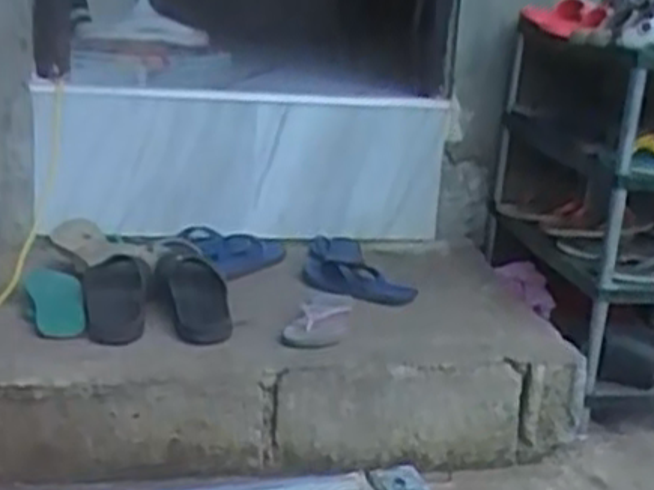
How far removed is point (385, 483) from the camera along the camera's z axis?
0.369 m

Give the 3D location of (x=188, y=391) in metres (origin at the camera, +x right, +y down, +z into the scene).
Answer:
(-0.193, 0.204, 1.387)

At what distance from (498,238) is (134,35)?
0.958 meters

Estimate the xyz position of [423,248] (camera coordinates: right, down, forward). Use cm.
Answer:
(19.4, 0.8, 201.4)

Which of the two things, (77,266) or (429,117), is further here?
(429,117)

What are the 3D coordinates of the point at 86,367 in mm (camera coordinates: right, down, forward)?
(-334, 170, 1382)

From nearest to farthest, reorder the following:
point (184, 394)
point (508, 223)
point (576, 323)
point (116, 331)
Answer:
point (184, 394) → point (116, 331) → point (576, 323) → point (508, 223)

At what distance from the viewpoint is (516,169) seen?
6.500 feet

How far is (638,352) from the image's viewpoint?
5.372ft

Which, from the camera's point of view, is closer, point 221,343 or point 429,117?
point 221,343

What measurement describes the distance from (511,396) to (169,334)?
53.0 centimetres

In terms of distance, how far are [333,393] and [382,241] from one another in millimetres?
659

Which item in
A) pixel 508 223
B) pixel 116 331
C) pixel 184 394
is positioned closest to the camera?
pixel 184 394

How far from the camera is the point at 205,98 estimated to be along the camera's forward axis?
1725 mm

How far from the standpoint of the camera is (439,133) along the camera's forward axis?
6.323ft

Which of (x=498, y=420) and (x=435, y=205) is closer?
(x=498, y=420)

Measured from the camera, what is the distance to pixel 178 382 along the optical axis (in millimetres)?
1382

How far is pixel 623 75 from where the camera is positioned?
1.527 meters

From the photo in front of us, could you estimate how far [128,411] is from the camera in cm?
138.7

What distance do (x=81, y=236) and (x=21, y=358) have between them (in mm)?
343

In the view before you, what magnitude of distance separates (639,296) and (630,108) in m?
0.311

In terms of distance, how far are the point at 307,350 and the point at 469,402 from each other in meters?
0.260

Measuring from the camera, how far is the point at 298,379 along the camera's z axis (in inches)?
56.66
